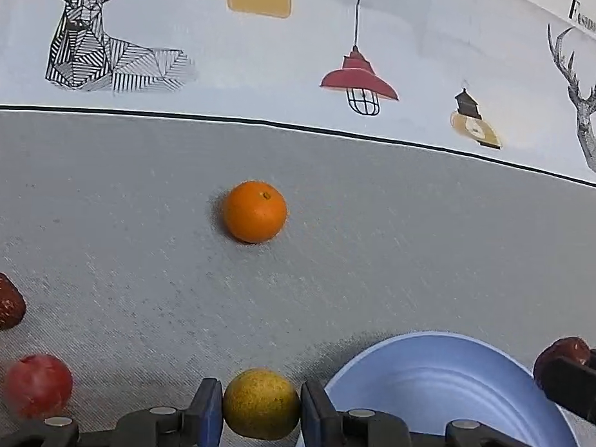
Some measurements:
Please compute the straight-line distance between the red fruit @ x=40, y=383 and the yellow fruit @ x=262, y=403. In millimeters, please. Use a full sentence. Answer: The straight-line distance between the red fruit @ x=40, y=383 and the yellow fruit @ x=262, y=403 is 109 millimetres.
The red fruit @ x=40, y=383 or the yellow fruit @ x=262, y=403: which one is nearer the camera? Use a full sentence. Answer: The nearer to the camera, of the red fruit @ x=40, y=383 and the yellow fruit @ x=262, y=403, is the yellow fruit.
Ignore everything else; how wide is the orange @ x=254, y=212 in millimeters? Use a full sentence. Answer: To fit around the orange @ x=254, y=212, the fingers should spread 39 millimetres.
I want to know how far the plate @ x=430, y=380 is from the camera. In millimeters, please. Use a full sentence. Answer: The distance from the camera to the plate @ x=430, y=380 is 265 millimetres.
